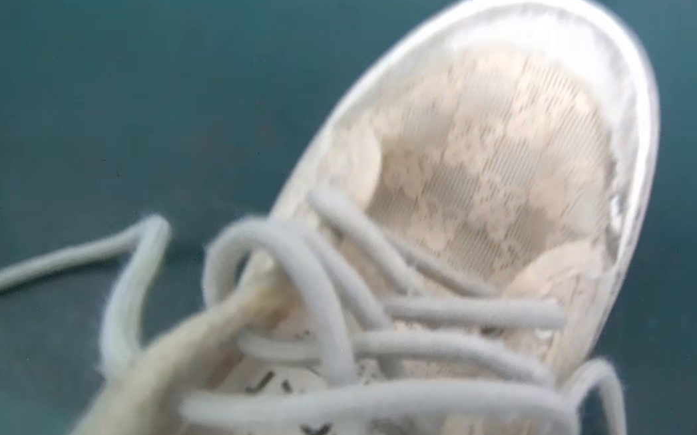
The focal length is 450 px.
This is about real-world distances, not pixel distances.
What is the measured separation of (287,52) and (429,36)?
66 mm

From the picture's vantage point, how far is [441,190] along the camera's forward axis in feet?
0.431

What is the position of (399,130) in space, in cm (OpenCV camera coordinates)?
(1.6, -2.3, 13.4)

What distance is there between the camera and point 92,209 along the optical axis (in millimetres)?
186

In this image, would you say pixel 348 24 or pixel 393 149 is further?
pixel 348 24

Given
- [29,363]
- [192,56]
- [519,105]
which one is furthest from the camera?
[192,56]

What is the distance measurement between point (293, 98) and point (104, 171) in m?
0.074

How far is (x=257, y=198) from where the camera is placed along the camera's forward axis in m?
0.175

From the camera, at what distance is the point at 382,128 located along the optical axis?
133mm

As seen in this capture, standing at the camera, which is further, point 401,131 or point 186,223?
point 186,223

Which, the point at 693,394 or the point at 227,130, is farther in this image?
the point at 227,130

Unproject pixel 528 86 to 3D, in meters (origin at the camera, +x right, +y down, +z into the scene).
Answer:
(0.052, -0.035, 0.125)

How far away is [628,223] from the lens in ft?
0.328

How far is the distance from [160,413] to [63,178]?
148 millimetres

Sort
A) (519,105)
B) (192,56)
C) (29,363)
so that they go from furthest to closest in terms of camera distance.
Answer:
(192,56) → (29,363) → (519,105)

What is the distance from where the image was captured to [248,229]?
0.285 feet

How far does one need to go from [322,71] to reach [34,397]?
0.148 metres

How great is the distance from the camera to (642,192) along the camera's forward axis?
10.1cm

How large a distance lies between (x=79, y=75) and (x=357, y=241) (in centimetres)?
15.6

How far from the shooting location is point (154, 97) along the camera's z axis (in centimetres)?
19.4

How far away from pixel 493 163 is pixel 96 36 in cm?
16.6

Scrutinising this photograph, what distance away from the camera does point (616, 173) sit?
10.7 cm

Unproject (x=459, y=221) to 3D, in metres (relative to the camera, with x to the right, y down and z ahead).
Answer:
(0.033, 0.001, 0.129)
